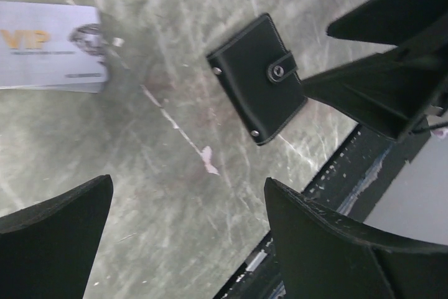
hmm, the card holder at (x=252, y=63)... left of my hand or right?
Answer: right
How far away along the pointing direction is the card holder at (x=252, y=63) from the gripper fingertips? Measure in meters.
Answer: 0.145 m
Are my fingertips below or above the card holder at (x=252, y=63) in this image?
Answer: below
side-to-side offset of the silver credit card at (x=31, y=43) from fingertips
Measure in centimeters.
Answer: left 11.0 cm
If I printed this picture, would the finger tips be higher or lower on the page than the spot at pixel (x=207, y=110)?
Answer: lower
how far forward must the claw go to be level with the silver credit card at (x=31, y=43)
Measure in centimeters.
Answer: 9.1 cm
